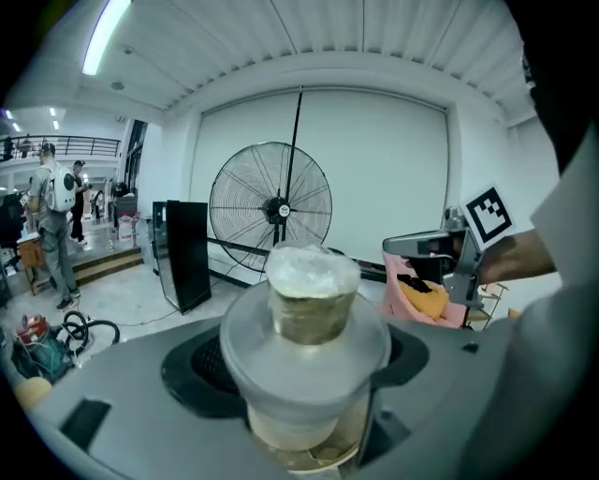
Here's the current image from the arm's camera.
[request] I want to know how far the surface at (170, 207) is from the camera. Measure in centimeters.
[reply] 88.2 cm
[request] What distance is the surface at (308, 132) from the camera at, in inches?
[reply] 55.2 in
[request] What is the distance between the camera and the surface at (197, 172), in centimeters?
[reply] 192.4 cm
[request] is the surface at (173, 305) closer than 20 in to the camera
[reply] no
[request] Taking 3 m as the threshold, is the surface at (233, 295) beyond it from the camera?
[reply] no
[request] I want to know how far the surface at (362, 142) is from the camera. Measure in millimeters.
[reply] 1266 mm
